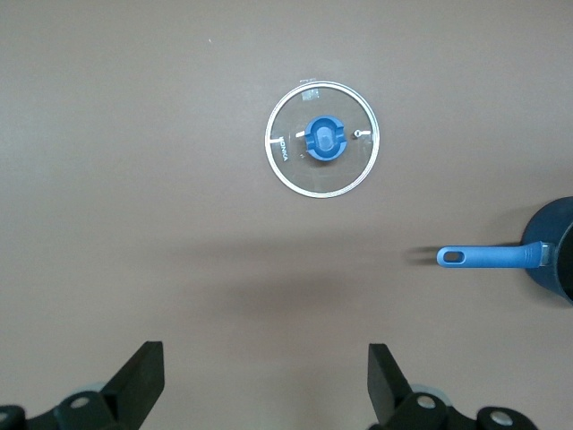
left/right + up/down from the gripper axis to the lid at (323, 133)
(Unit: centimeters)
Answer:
5.7 cm to the right; 15.1 cm up
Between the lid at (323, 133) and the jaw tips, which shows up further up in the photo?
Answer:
the lid at (323, 133)
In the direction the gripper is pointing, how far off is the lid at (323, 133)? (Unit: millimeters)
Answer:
326 mm
